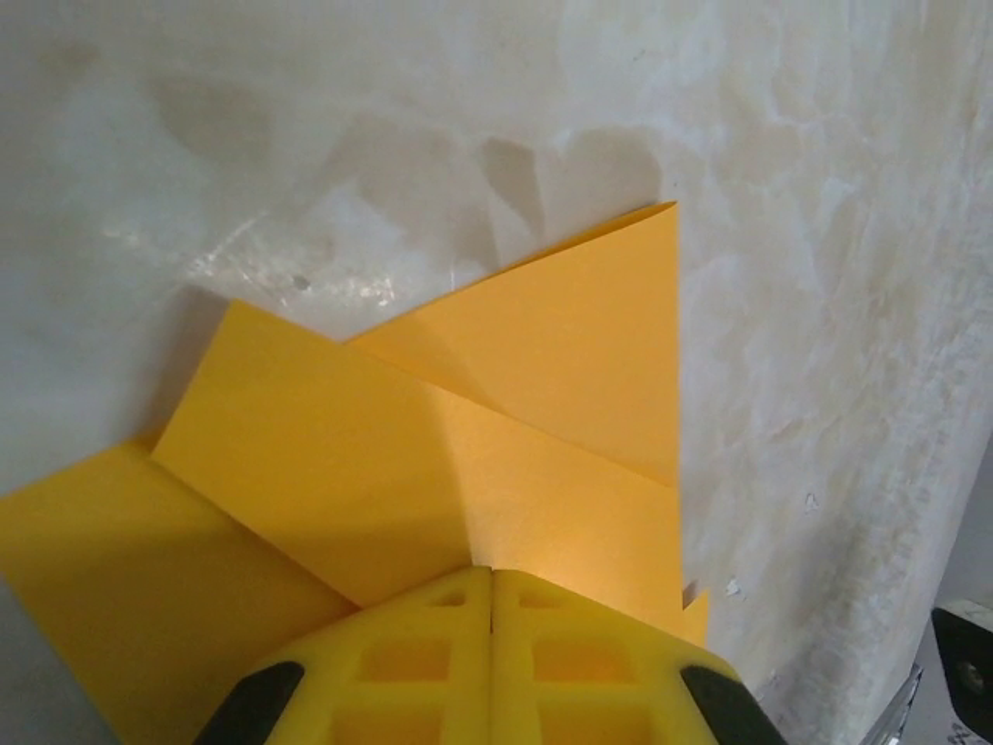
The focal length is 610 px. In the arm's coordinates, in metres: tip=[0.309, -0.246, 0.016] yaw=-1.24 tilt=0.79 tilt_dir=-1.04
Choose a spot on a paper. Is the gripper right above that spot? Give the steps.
Paper: pixel (152, 593)
Where the gripper would land: (482, 594)
Error right in the image ~ -0.044 m
Error up in the image ~ 0.022 m
Image right, in the arm's axes = (cos(yaw), sin(yaw)) = (cos(-1.24), sin(-1.24)) = (0.325, -0.946)
Image up, in the arm's axes = (-sin(yaw), cos(yaw)) = (0.946, 0.325)
Move = error right * image right + error up * image up = -0.044 * (0.325, -0.946) + 0.022 * (0.946, 0.325) = (0.007, 0.049) m
Target = tip + move = (0.309, -0.246) + (0.007, 0.049) = (0.316, -0.197) m
Distance to move = sqrt(0.007**2 + 0.049**2) = 0.049 m
Lined up (within 0.02 m)? 0.049 >= 0.02, so no
